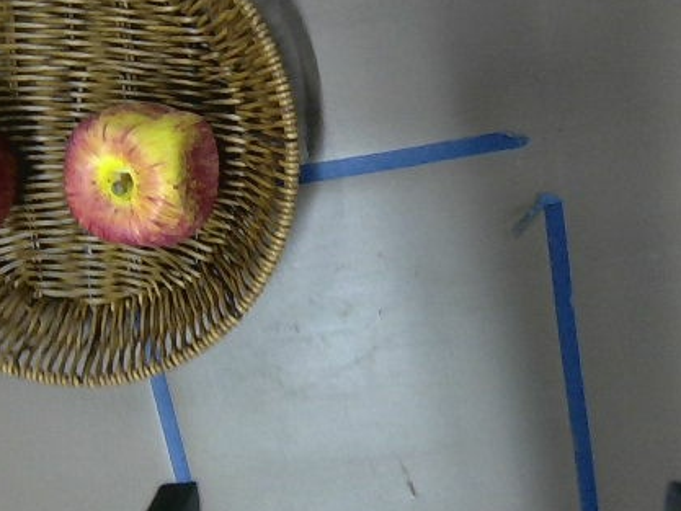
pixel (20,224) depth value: 0.430 metres
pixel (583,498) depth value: 0.443 metres
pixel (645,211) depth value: 0.395 metres
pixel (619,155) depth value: 0.389 metres
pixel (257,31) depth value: 0.354 metres
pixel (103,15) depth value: 0.396 metres
